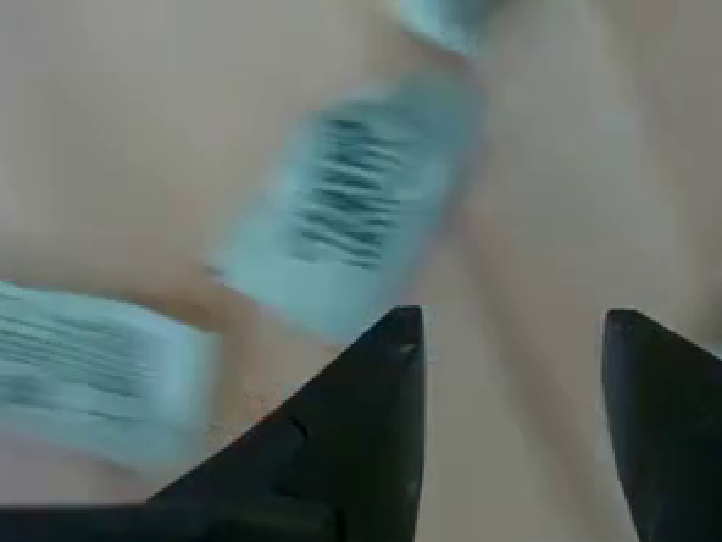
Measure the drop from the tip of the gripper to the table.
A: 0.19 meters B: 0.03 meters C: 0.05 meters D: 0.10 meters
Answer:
C
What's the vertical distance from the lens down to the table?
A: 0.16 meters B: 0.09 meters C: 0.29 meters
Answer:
A
